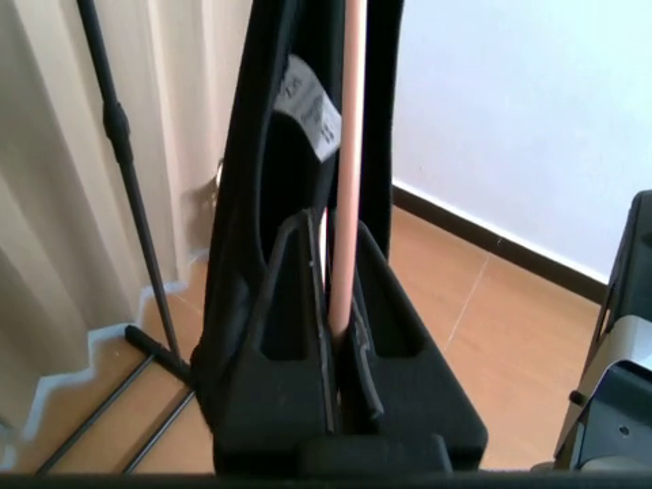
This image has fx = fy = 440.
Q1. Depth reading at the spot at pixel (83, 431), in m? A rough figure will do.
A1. 1.1

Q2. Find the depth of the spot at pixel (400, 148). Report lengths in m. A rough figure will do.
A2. 1.6

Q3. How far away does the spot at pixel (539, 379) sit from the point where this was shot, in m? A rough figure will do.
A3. 1.4

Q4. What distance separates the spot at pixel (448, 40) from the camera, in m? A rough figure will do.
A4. 1.3

